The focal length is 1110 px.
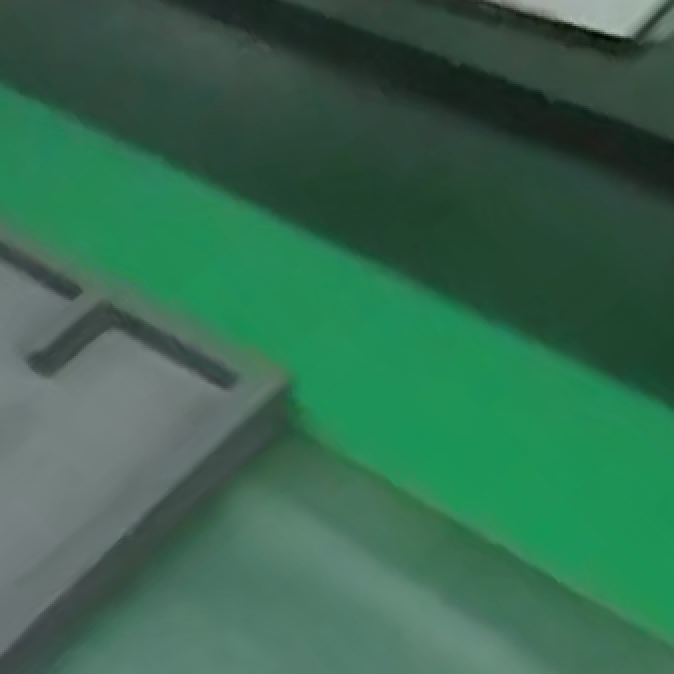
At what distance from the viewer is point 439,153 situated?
2.883 ft

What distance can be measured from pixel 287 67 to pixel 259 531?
0.544m

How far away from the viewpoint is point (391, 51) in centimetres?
89.4

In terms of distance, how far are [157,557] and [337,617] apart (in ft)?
0.290

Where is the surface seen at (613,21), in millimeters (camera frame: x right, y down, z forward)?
(210, -238, 883)

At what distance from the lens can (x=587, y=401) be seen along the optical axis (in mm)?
623

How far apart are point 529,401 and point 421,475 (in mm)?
75

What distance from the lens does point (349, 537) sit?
0.516m

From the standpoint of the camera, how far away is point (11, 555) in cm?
52.4

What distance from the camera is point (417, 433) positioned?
64.2 cm

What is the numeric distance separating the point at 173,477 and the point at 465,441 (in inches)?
7.27

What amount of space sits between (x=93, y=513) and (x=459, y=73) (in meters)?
0.489

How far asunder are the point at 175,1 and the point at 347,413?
0.516 metres

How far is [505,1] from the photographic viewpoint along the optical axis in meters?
0.934

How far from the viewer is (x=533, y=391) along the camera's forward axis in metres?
0.629

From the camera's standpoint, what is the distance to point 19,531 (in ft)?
1.752

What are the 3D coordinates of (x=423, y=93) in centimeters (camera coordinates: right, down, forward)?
(6.5, -18.5, 88.0)

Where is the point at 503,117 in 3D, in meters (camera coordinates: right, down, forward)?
(0.123, -0.162, 0.854)
